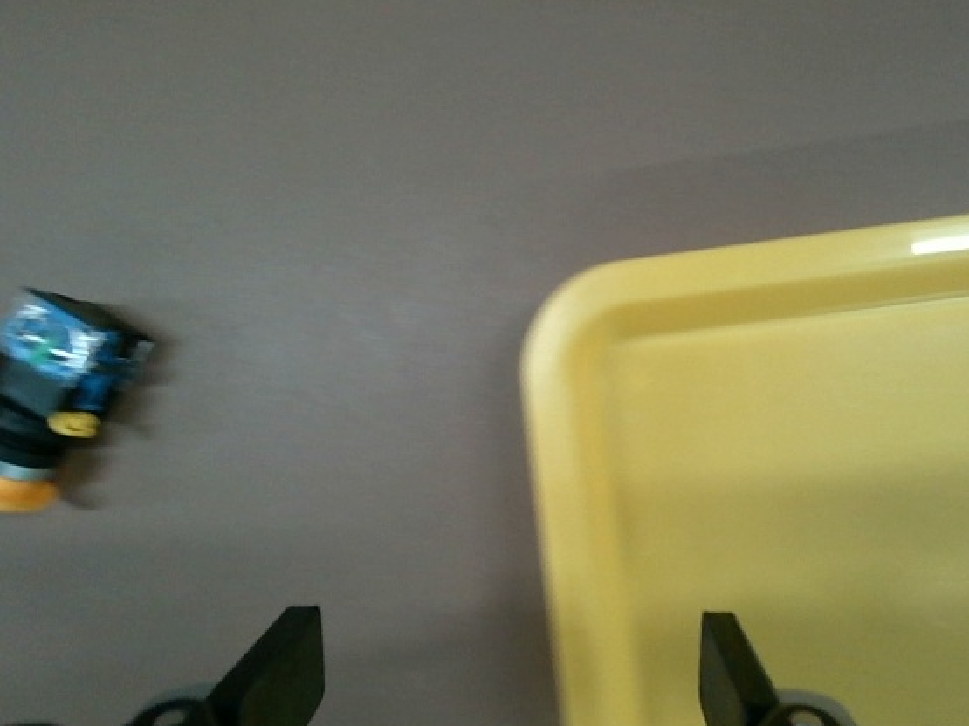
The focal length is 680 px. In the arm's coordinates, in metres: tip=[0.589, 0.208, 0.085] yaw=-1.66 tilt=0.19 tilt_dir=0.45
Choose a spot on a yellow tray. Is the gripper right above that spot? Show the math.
Yellow tray: at (835, 438)
Spot straight below the gripper: (546, 574)
Offset right in the image ~ 0.102 m
Offset up in the image ~ 0.042 m
Image right, in the arm's axes = (cos(yaw), sin(yaw)) = (cos(-1.66), sin(-1.66)) = (-0.089, -0.996)
Image up, in the arm's axes = (-sin(yaw), cos(yaw)) = (0.996, -0.089)
Move = offset right * image right + offset up * image up = 0.102 * (-0.089, -0.996) + 0.042 * (0.996, -0.089) = (0.033, -0.105) m
New position = tip + move = (0.589, 0.208) + (0.033, -0.105) = (0.622, 0.103) m
Distance to move = sqrt(0.033**2 + (-0.105)**2) = 0.110 m
Lined up (within 0.02 m)? 0.110 >= 0.02, so no
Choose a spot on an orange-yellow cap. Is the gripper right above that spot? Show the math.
Orange-yellow cap: at (21, 496)
Spot straight below the gripper: (546, 574)
Offset right in the image ~ -0.201 m
Offset up in the image ~ 0.025 m
Image right, in the arm's axes = (cos(yaw), sin(yaw)) = (cos(-1.66), sin(-1.66)) = (-0.089, -0.996)
Image up, in the arm's axes = (-sin(yaw), cos(yaw)) = (0.996, -0.089)
Move = offset right * image right + offset up * image up = -0.201 * (-0.089, -0.996) + 0.025 * (0.996, -0.089) = (0.043, 0.198) m
New position = tip + move = (0.589, 0.208) + (0.043, 0.198) = (0.632, 0.406) m
Distance to move = sqrt(0.043**2 + 0.198**2) = 0.203 m
Lined up (within 0.02 m)? 0.203 >= 0.02, so no
